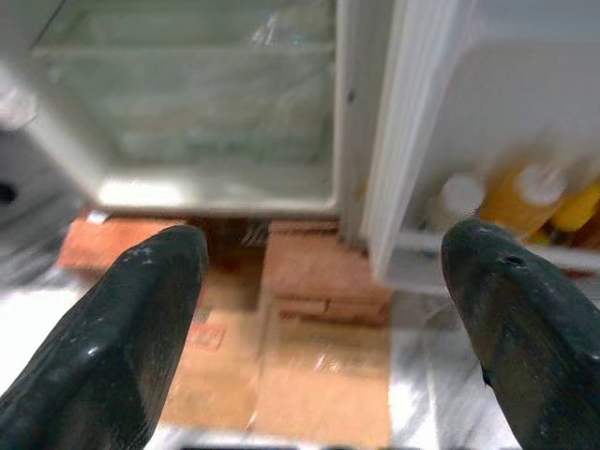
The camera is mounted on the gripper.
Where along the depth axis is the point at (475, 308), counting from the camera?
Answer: Roughly 3.2 inches from the viewpoint.
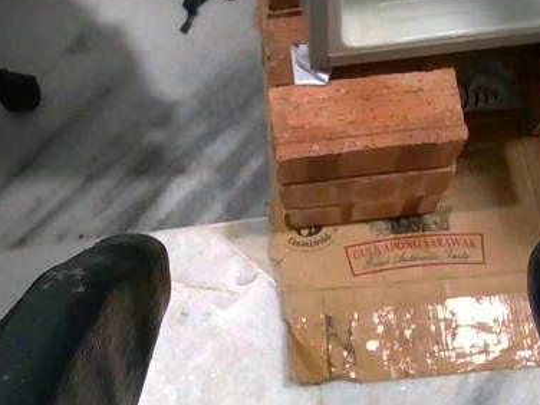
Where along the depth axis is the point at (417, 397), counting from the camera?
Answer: Roughly 26.1 inches from the viewpoint.
